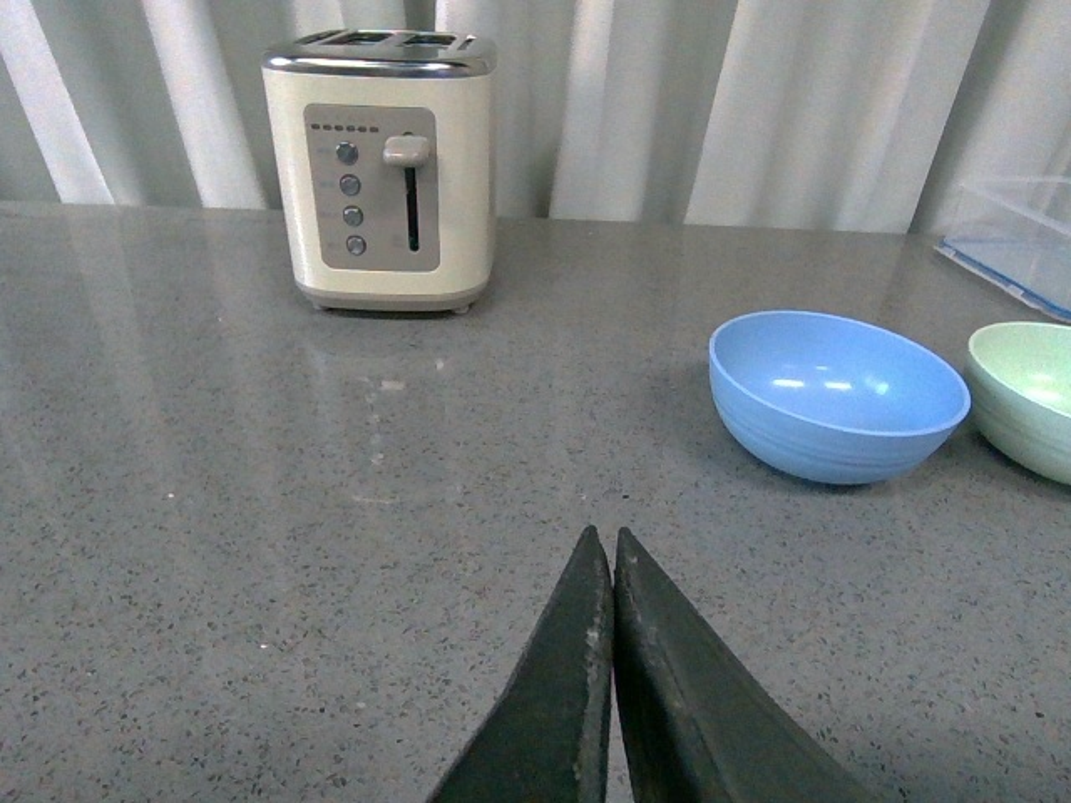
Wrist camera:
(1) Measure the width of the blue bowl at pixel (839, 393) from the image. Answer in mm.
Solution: Approximately 115 millimeters.
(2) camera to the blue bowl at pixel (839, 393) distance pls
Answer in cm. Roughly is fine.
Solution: I'd say 40 centimeters.
